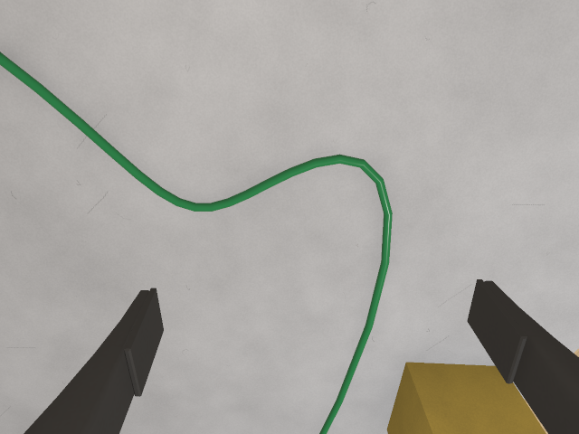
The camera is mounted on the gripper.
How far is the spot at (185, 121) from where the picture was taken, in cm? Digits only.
17.0

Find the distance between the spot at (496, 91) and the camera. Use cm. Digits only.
16.8

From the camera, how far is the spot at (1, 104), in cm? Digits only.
16.4

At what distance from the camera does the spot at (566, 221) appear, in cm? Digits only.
19.6

